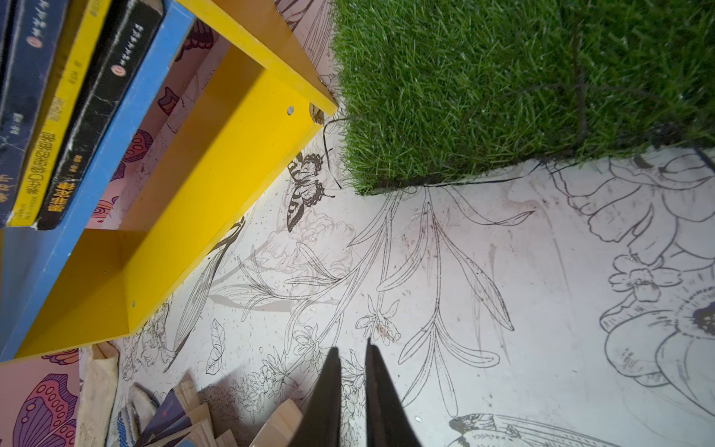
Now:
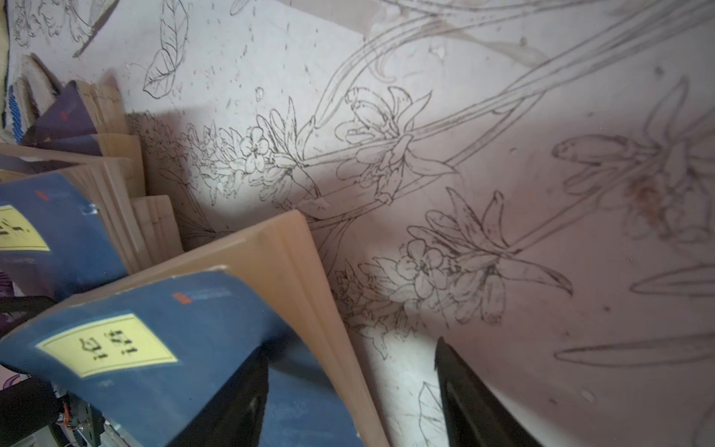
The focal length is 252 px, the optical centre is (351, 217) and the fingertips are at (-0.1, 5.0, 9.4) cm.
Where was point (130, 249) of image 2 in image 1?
out of view
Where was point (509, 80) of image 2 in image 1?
[334, 310]
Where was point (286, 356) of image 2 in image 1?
out of view
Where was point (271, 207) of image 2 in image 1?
[280, 405]
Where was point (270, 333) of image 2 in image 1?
out of view
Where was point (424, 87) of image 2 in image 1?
[314, 322]
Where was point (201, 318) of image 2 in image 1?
out of view
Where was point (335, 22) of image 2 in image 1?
[280, 311]
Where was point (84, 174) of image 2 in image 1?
[194, 436]
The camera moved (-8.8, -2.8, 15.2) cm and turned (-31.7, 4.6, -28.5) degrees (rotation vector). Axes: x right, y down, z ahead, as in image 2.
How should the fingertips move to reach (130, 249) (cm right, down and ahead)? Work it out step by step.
Match in image 1: out of view, so can't triangulate
Depth ≈ 12.8 cm
Right of the camera = (x - centre x) × depth / focal length = (130 - 351) × 12.8 / 252 = -11.2 cm
Down from the camera = (y - centre y) × depth / focal length = (249 - 217) × 12.8 / 252 = 1.6 cm
From the fingertips = (right, down, depth) - fingertips = (-11.2, 1.6, 12.8) - (-0.1, 5.0, 9.4) = (-11.1, -3.4, 3.4) cm
Between the fingers? no
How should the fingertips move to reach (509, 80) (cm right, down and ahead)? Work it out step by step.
Match in image 1: (334, 310)
Lens distortion: small
With the camera's turn undone = (334, 310) rotated by (31.7, -4.6, 28.5) degrees = (307, 148)
Shift in x = 307 - 509 = -202 px
Pixels from centre = 307 - 351 = -44 px
Depth = (focal length × move right - pixels from centre × move ahead) / shift = (252 × (-8.8) - (-44) × 15.2) / (-202) = (-2217.6 - (-668.8)) / (-202) = -1548.8 / (-202) = 7.7 cm
Right of the camera ≈ 4.8 cm
Down from the camera ≈ -3.9 cm
From the fingertips = (right, down, depth) - fingertips = (4.8, -3.9, 7.7) - (-0.1, 5.0, 9.4) = (4.9, -8.9, -1.7) cm
Between the fingers? no
